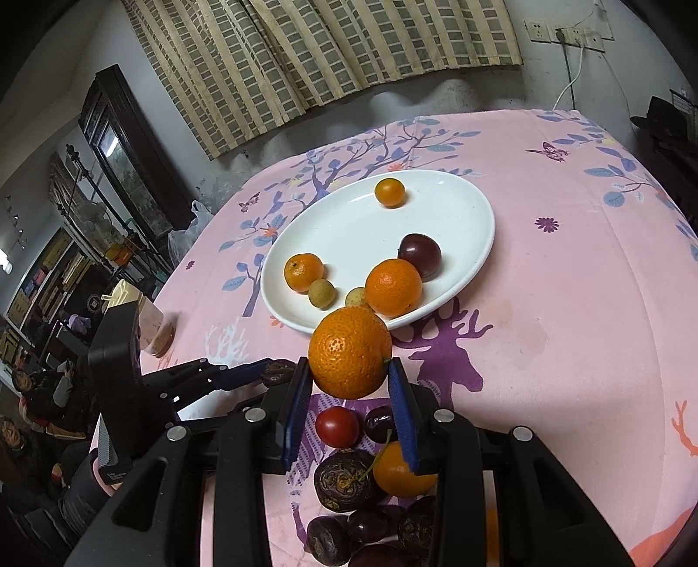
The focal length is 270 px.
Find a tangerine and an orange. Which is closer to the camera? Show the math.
Tangerine: at (304, 268), depth ≈ 26.8 cm
Orange: at (350, 347), depth ≈ 11.2 cm
Comparison: 11.2 < 26.8
Closer to the camera: orange
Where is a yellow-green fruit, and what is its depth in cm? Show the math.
Position in the image: (321, 294)
Edge pixels: (311, 283), (331, 303)
Size in the image = √((331 - 311)² + (303 - 283)²) = 28 px
Actual size ≈ 2.6 cm
Depth = focal length · actual size / size in the image = 270 · 2.6 / 28 = 25.1 cm
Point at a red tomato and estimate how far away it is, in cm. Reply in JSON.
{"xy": [338, 428], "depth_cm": 16.3}
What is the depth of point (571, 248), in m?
0.185
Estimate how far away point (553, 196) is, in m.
0.230
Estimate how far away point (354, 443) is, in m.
0.173
